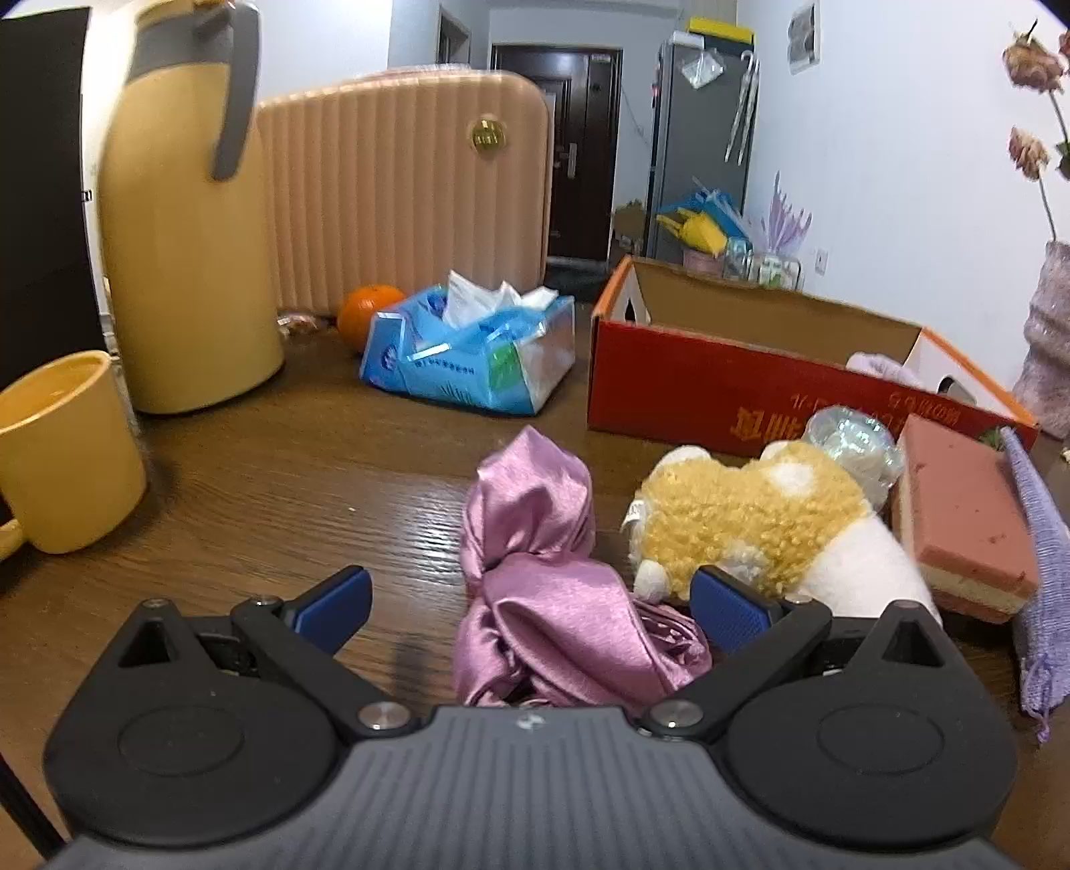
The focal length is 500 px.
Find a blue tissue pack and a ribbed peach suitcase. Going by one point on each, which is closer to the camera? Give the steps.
Blue tissue pack: pixel (462, 355), depth: about 30.5 cm
Ribbed peach suitcase: pixel (402, 188), depth: about 37.6 cm
Compare the depths: 30.5 < 37.6
Closer to the camera: blue tissue pack
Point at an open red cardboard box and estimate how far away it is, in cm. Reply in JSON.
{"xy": [703, 382], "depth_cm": 26.6}
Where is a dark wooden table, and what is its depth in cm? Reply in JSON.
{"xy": [268, 482], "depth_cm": 24.1}
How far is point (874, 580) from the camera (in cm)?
13.2
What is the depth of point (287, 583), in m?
0.184
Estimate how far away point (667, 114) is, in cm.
230.4
